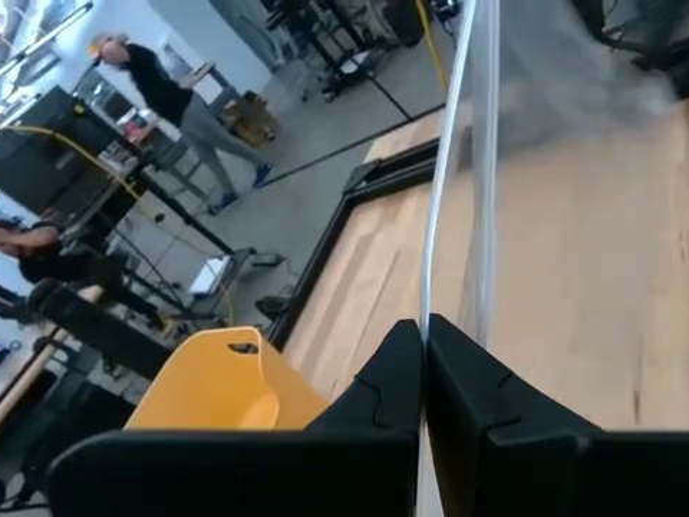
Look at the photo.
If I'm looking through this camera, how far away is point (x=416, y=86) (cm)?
334.1 cm.

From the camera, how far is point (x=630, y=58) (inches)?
18.4 in.

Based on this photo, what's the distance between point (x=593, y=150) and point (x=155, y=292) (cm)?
278.8 cm.

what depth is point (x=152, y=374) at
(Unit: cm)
182.9 cm.

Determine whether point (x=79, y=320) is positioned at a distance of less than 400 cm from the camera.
Yep.

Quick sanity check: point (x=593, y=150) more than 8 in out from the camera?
Yep.

